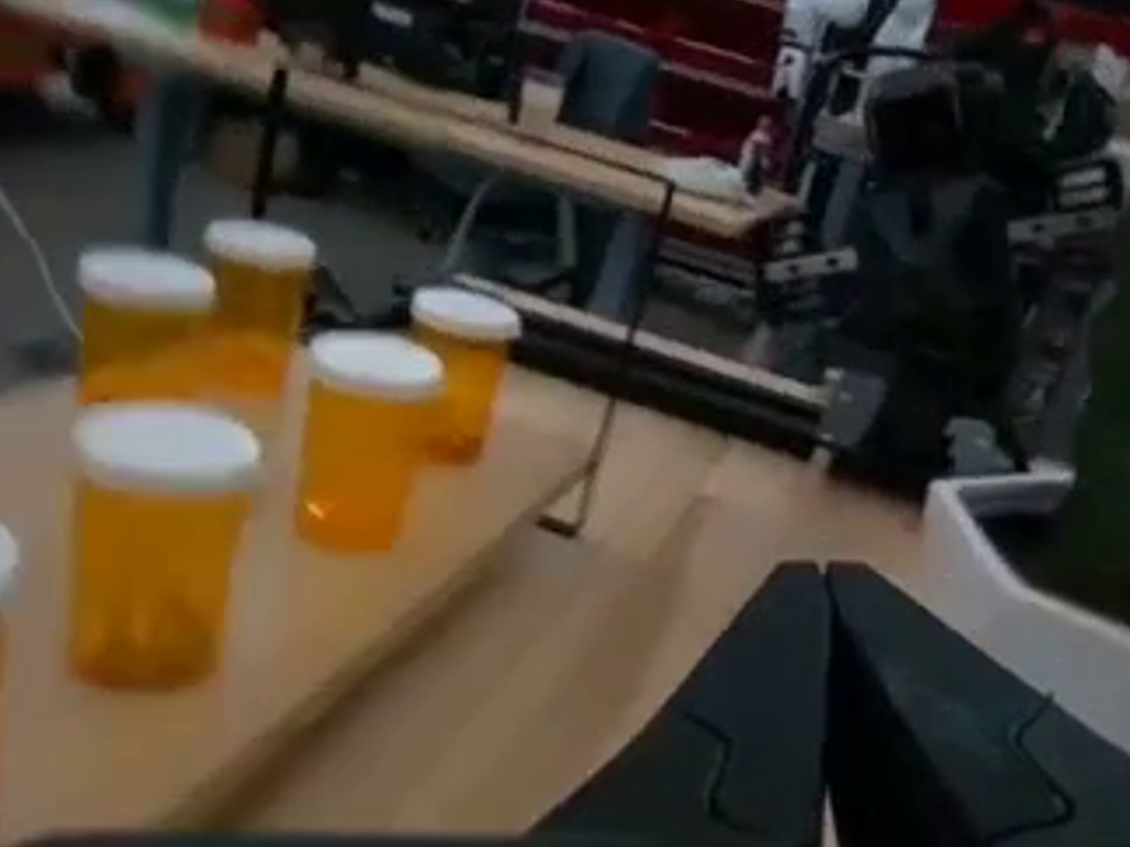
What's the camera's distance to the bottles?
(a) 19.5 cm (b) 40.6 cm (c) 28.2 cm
c
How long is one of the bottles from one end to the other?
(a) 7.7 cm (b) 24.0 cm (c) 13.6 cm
a
